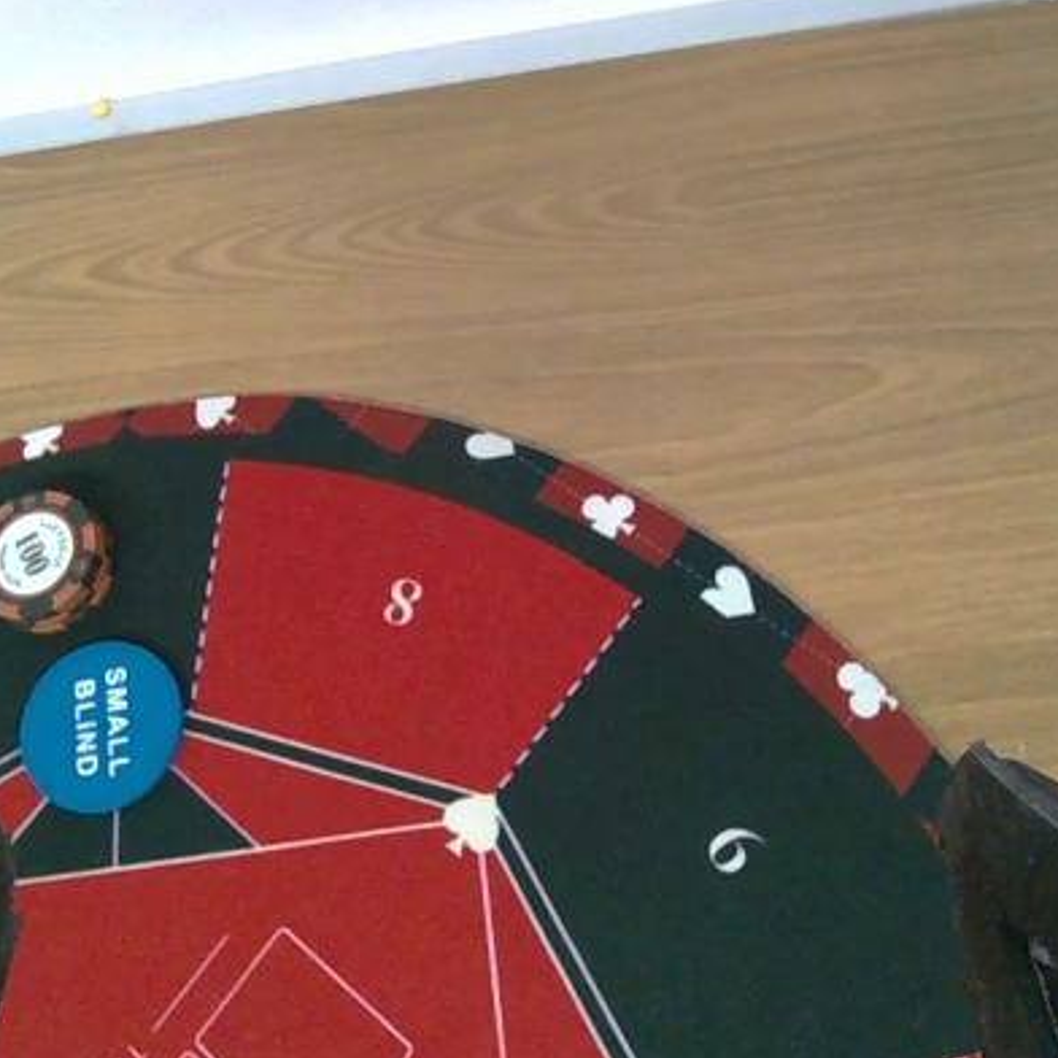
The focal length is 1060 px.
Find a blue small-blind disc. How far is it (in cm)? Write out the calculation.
Pixel: (103, 716)
Edge pixels: (102, 643), (102, 811)
Size in the image = 811 - 643 = 168 px
Physical size ~ 4.7 cm
Depth = focal length * physical size / size in the image = 1060 * 4.7 / 168 = 29.7 cm
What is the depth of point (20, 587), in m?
0.31
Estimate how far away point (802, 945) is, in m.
0.26
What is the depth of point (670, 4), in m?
0.41
